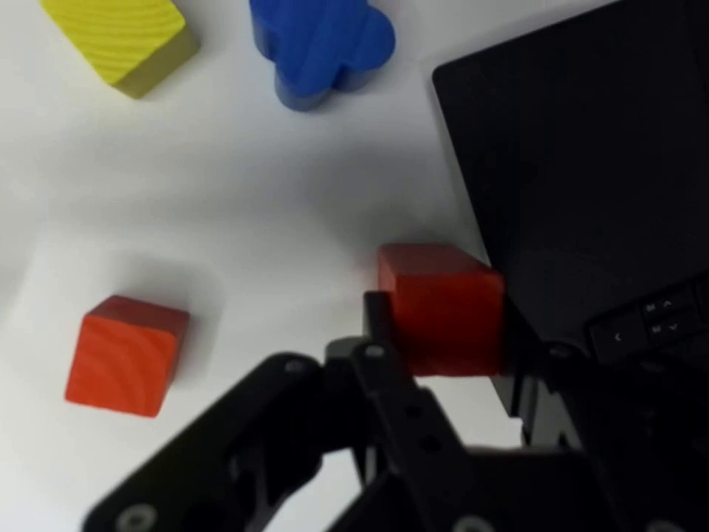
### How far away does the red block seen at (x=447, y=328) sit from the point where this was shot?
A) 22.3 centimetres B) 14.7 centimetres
B) 14.7 centimetres

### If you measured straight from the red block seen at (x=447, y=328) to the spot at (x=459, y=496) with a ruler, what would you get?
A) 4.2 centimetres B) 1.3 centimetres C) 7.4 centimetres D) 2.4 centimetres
C) 7.4 centimetres

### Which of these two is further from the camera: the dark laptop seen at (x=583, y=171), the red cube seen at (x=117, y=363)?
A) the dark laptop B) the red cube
A) the dark laptop

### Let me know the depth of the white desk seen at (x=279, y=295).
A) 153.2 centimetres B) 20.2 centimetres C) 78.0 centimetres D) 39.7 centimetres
B) 20.2 centimetres

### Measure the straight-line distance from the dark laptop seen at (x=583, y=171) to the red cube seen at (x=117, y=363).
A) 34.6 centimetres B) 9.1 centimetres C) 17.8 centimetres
C) 17.8 centimetres

